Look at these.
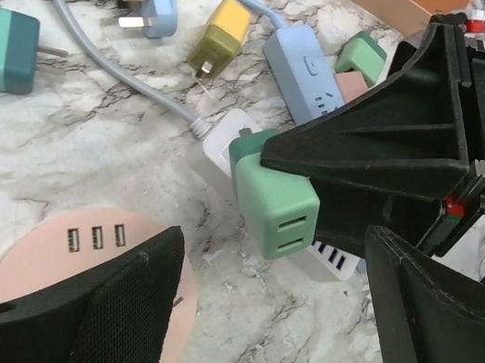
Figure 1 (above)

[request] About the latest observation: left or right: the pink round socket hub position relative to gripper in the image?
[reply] left
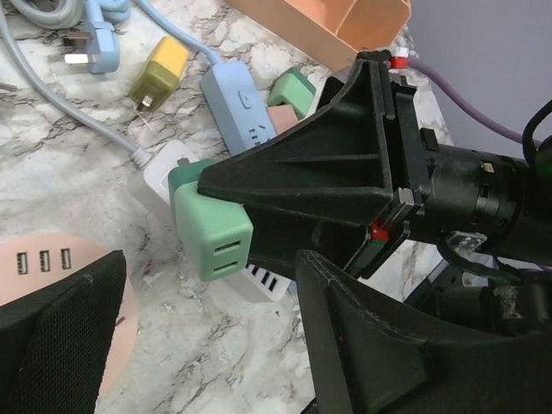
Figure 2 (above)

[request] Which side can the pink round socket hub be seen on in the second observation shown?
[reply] left
